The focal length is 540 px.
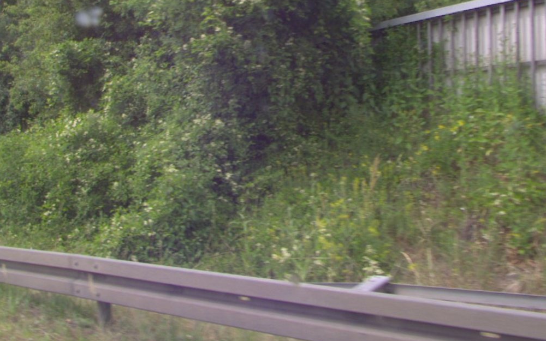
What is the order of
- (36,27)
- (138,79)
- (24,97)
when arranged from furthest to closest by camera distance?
(36,27) > (24,97) > (138,79)

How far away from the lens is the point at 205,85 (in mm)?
8057

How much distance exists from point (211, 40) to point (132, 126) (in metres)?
3.51

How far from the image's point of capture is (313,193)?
21.3ft

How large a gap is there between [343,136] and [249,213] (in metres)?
2.01

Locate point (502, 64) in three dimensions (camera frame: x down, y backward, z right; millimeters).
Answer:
(-1308, -7077, 2900)

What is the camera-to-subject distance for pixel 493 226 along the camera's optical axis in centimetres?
587

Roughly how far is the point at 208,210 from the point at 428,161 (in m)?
2.87

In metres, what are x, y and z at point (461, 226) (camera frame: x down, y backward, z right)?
(0.58, -6.17, 2.04)

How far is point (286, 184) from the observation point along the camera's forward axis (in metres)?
7.71

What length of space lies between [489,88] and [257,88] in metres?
3.05

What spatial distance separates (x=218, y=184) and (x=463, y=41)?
4097 millimetres

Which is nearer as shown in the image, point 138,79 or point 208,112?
point 208,112

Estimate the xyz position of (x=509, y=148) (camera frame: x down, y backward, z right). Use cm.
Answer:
(-27, -660, 274)

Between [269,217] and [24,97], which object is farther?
[24,97]

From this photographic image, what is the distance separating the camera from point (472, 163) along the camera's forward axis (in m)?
6.96

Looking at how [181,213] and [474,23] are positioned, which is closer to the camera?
[181,213]

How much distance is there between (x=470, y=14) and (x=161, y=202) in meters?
4.98

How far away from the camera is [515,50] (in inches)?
278

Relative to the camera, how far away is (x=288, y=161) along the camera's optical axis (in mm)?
8127

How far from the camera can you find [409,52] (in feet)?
27.6

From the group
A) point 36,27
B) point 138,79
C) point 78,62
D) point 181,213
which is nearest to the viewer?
point 181,213

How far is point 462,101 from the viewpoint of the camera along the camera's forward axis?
754 centimetres
